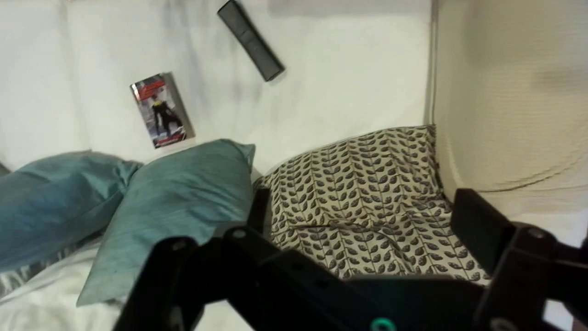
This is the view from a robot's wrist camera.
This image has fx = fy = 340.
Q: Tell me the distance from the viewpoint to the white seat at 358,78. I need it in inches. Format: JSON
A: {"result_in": 29.5}
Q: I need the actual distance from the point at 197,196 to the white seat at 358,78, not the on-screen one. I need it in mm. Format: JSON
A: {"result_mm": 444}
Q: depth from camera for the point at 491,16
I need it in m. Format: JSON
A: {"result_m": 0.554}
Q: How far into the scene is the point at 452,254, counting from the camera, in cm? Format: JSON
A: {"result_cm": 56.7}
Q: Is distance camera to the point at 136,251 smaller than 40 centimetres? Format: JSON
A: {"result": false}
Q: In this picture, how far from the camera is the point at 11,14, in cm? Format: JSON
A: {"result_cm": 93.2}
